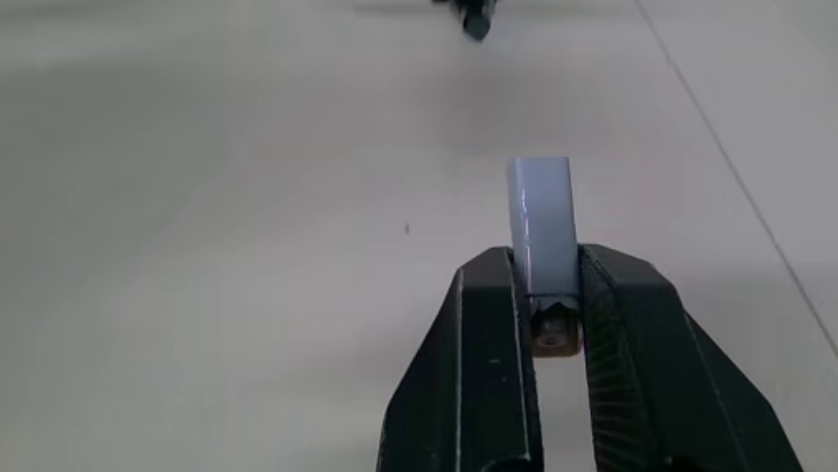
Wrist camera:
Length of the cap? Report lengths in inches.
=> approximately 1.2 inches
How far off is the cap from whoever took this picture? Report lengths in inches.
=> approximately 3.8 inches
